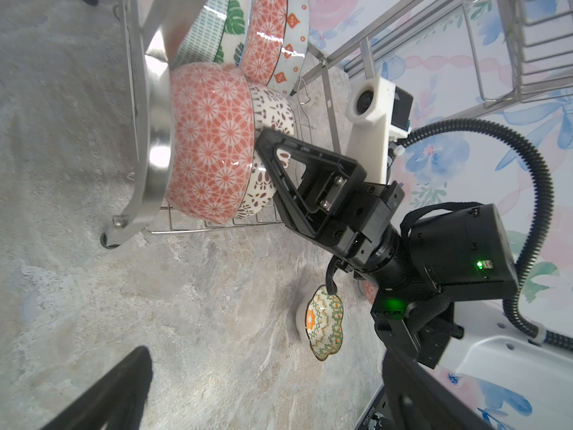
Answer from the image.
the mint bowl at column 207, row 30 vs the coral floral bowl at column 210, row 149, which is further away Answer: The mint bowl
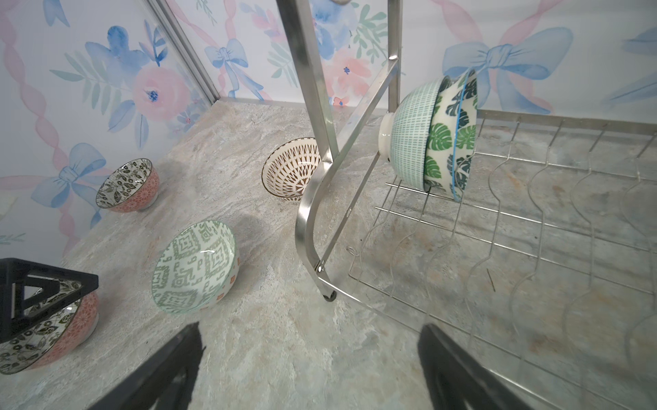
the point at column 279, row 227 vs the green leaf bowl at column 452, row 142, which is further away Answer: The point at column 279, row 227
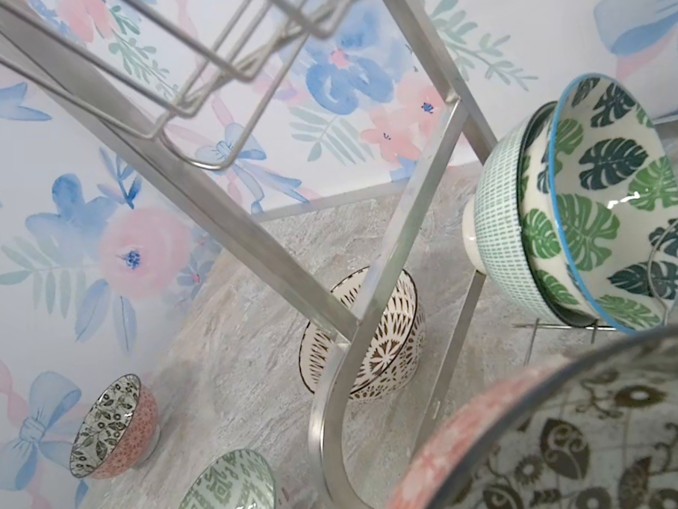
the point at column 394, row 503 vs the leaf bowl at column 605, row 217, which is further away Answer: The leaf bowl at column 605, row 217
